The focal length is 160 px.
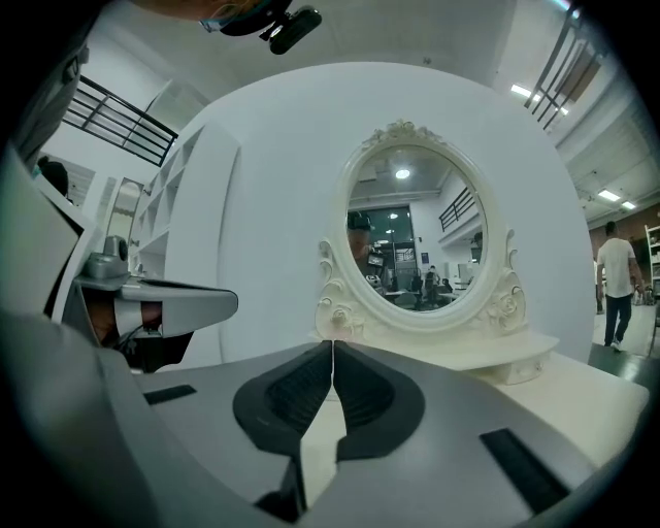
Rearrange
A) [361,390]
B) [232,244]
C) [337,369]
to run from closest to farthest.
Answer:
[361,390] → [337,369] → [232,244]

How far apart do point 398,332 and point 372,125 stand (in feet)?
2.581

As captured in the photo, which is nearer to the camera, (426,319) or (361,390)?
(361,390)

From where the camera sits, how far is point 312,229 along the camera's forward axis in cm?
54.2

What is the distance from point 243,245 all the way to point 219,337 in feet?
1.559

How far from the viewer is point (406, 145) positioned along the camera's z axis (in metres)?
0.465

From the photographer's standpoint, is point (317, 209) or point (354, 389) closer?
point (354, 389)

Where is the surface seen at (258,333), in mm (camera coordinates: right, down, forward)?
(-295, 282, 567)

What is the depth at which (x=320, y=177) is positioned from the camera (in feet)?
1.827

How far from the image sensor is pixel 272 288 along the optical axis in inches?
22.26

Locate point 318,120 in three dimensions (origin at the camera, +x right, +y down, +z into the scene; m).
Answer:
(-0.064, -0.705, 0.600)

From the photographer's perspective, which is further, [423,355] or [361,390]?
[423,355]

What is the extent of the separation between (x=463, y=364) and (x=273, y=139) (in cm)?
116.3

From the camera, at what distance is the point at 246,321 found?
58.8 centimetres

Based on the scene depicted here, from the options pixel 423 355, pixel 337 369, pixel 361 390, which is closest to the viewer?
pixel 361 390

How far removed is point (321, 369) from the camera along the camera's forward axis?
0.286 feet

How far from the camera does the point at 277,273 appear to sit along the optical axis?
1.856 feet

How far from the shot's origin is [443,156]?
16.59 inches

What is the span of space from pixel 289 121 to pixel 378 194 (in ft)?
2.243

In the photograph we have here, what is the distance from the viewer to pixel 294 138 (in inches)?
24.60

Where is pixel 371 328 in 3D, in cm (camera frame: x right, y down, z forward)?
(11.5, 18.4, 41.8)

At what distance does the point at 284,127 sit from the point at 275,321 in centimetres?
96.0

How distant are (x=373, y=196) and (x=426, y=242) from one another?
0.237m
